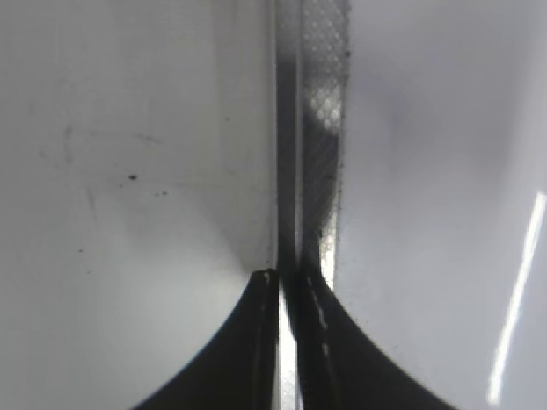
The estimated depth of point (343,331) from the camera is 88mm.
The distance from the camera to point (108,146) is 108mm.
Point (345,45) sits 101mm from the camera.
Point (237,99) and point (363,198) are 43mm apart.
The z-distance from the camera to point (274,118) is 108mm.
